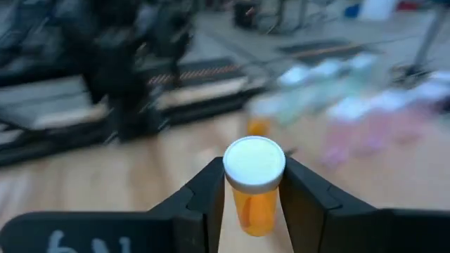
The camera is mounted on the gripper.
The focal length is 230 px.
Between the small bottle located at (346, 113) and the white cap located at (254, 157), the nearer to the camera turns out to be the white cap.
